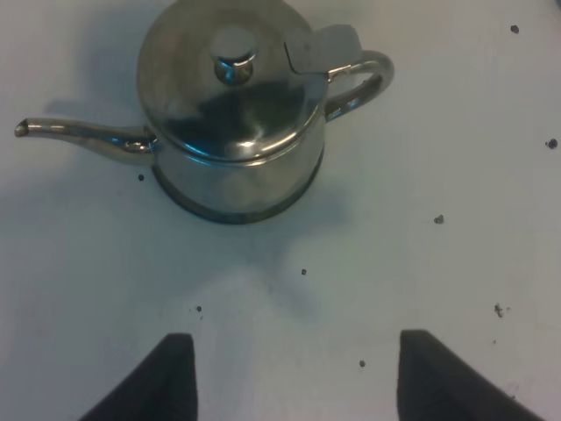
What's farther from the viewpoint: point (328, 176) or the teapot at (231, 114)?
point (328, 176)

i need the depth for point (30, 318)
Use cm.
27.9cm

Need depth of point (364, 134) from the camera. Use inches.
12.1in

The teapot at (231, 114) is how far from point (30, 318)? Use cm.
16.4cm

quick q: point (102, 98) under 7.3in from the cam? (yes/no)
no

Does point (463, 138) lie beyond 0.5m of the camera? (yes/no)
no

